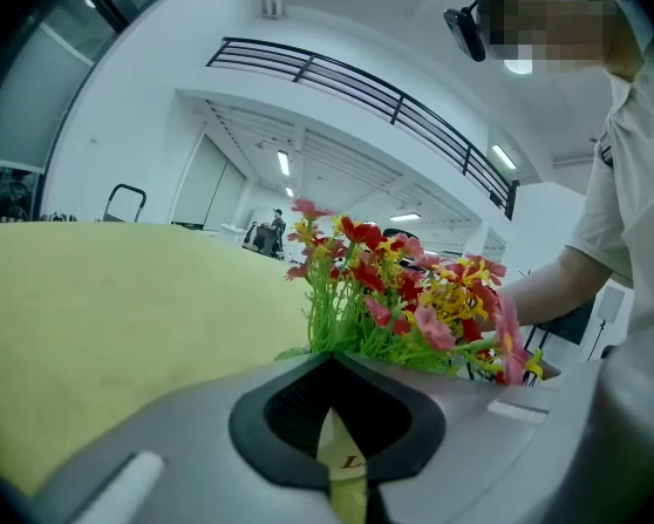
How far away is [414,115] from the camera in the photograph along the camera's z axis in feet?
7.199

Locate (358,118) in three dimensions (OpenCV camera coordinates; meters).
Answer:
(0.399, -1.898, 1.956)

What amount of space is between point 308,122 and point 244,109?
52.84 inches

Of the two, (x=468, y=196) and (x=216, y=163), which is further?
(x=216, y=163)

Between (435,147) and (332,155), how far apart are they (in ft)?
6.103

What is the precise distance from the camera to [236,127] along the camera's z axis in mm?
2941

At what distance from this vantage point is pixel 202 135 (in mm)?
2584

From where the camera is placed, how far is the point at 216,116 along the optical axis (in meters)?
2.603

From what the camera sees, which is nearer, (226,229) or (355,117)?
(355,117)

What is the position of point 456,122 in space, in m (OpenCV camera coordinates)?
(2.491, -2.741, 2.430)

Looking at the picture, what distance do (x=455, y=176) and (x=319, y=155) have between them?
2.539 metres

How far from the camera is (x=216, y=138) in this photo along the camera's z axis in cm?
309.7

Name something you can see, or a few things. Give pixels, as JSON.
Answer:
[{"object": "flowers", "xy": [397, 293]}]

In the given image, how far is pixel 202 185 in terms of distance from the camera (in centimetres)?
363.2

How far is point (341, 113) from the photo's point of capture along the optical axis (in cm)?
191.7

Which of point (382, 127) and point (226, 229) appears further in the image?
point (226, 229)

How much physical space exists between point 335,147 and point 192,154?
2.722m

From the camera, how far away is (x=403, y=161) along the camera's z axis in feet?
7.041
